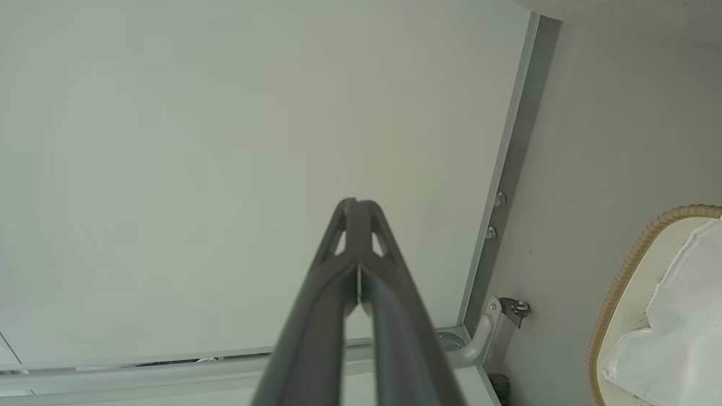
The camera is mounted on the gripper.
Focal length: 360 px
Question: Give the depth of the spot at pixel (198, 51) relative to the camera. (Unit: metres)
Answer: 0.525 metres

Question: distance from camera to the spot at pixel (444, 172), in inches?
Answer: 28.4 inches

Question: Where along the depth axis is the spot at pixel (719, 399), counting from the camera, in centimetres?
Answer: 34.8 centimetres

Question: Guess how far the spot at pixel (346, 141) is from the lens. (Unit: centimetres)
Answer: 64.7 centimetres

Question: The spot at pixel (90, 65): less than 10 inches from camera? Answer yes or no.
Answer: no

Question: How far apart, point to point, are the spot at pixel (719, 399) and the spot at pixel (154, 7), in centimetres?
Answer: 81.9 centimetres

